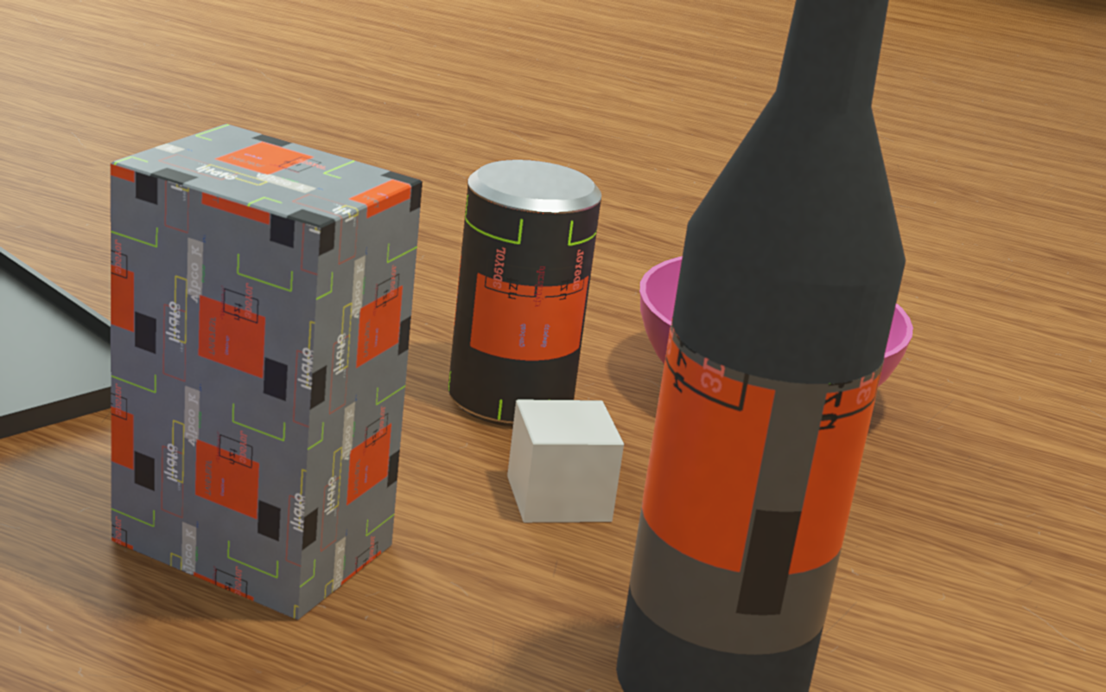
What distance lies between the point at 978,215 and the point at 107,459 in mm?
724

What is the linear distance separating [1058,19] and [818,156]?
1558mm

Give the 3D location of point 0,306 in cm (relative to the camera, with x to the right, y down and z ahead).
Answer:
(-29.8, -2.1, 84.4)

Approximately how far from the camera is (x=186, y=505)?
0.630 m

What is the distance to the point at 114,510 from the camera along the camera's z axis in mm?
651

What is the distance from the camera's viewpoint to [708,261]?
1.716 ft

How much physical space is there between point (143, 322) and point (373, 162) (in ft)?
1.801

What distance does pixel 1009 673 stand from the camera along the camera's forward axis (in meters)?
0.647

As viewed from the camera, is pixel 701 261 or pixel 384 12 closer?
pixel 701 261

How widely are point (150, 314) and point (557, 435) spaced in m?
0.192

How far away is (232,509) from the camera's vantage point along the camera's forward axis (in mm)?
619

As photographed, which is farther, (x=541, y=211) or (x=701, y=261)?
(x=541, y=211)

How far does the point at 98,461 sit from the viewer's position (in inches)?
28.18

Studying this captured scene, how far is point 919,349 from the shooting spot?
94.3 centimetres

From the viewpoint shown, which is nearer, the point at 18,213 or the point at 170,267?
the point at 170,267

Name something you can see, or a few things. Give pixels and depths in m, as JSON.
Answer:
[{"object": "box", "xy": [258, 361], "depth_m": 0.587}, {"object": "can", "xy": [522, 286], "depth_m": 0.757}]

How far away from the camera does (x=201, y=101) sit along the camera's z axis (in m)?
1.225

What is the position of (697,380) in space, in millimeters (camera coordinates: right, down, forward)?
(50, 12, 537)
